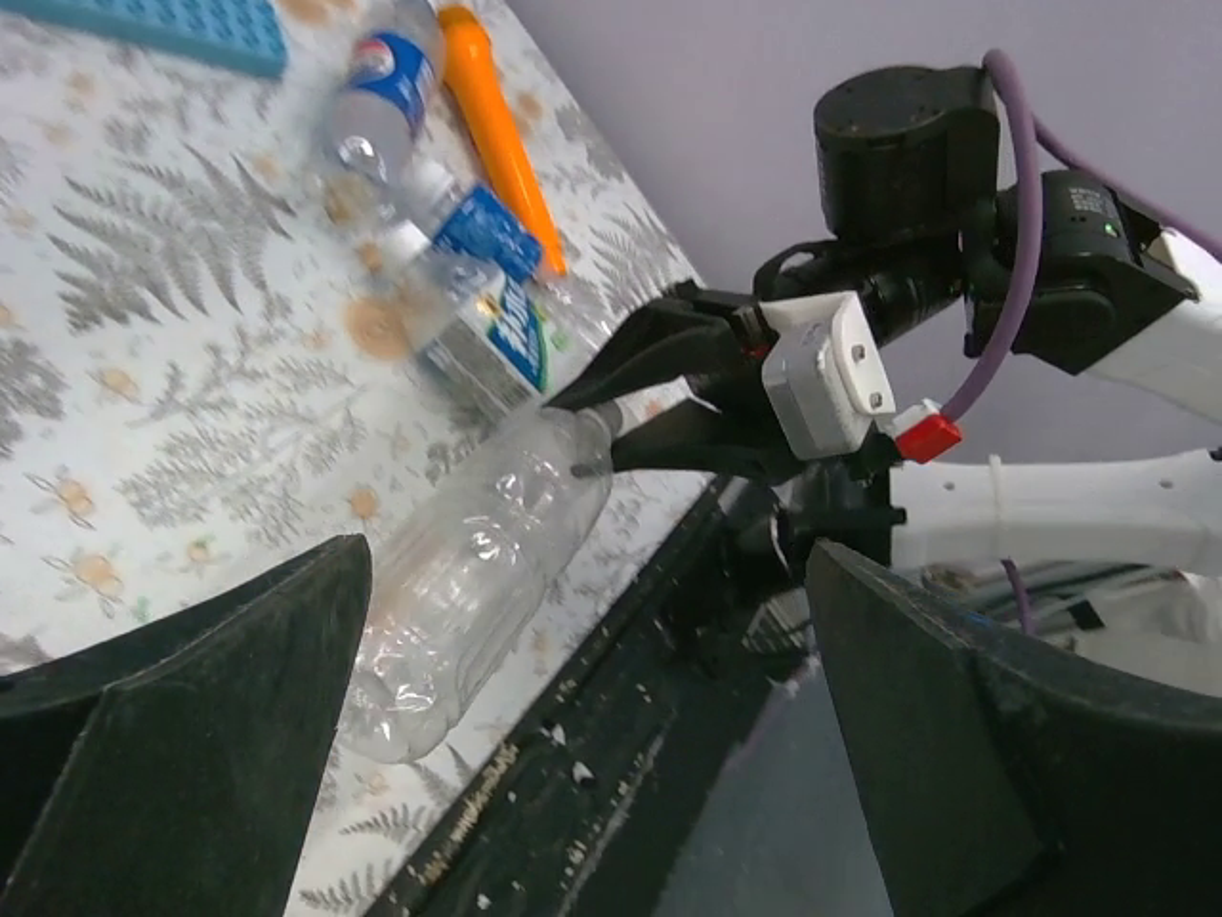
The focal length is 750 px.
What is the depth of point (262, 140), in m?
0.466
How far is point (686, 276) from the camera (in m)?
0.733
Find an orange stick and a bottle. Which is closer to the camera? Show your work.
Orange stick: at (472, 81), depth: about 57.5 cm
Bottle: at (375, 115), depth: about 45.0 cm
Compare the depths: 45.0 < 57.5
Closer: bottle
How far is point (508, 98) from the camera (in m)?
0.655
